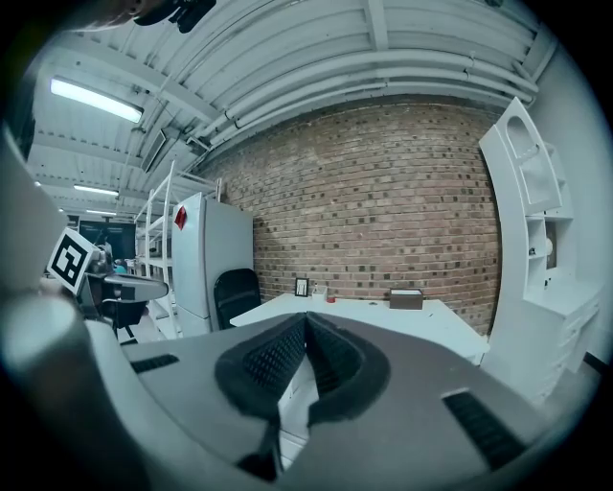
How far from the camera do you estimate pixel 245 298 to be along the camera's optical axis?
1060 millimetres

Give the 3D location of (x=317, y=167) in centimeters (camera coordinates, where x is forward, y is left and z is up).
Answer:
(110.8, -9.9, 63.1)

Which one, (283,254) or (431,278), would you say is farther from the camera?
(283,254)

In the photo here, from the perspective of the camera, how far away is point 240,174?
1.454 m

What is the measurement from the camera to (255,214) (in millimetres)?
1352

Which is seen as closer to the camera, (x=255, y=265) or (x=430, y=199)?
(x=430, y=199)

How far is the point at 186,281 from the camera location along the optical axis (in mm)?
837

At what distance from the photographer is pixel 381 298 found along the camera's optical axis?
0.910m

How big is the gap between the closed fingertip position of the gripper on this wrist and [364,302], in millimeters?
958

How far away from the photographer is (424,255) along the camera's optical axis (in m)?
0.807

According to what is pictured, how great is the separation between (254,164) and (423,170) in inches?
60.93

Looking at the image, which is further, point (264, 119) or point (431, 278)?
point (264, 119)

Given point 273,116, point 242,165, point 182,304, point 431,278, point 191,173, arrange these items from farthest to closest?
point 191,173 → point 242,165 → point 273,116 → point 182,304 → point 431,278

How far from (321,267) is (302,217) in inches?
16.81

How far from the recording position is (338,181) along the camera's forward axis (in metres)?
1.042

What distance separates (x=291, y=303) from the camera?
971 millimetres

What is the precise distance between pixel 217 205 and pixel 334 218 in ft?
2.811

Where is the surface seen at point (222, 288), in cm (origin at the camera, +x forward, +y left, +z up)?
(89.1, 57.0, -30.7)

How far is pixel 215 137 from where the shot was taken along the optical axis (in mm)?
1291

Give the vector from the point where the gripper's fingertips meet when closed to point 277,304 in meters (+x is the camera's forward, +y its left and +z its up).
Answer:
(0.852, 0.191, -0.374)

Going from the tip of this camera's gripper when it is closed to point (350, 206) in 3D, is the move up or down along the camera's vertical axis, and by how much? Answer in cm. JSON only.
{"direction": "up", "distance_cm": 32.4}

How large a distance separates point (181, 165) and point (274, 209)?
6.556 feet

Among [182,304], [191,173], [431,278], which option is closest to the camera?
[431,278]

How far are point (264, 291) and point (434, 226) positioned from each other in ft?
4.823

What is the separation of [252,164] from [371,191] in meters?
1.230

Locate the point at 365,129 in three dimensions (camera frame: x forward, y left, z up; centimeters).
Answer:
(95.1, -49.0, 93.2)

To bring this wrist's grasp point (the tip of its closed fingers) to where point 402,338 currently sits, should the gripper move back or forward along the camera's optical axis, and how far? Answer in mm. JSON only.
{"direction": "back", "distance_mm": 48}
